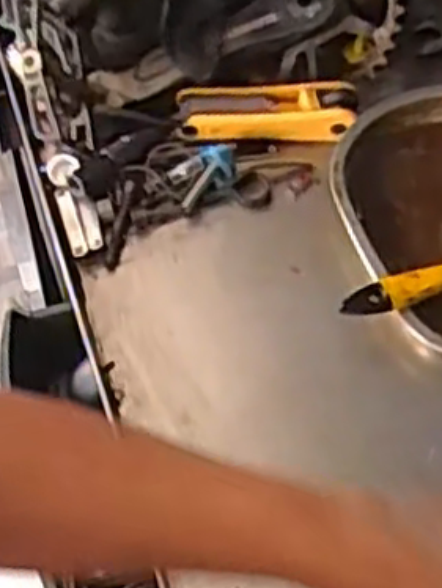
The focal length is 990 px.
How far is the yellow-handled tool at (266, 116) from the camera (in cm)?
73.0
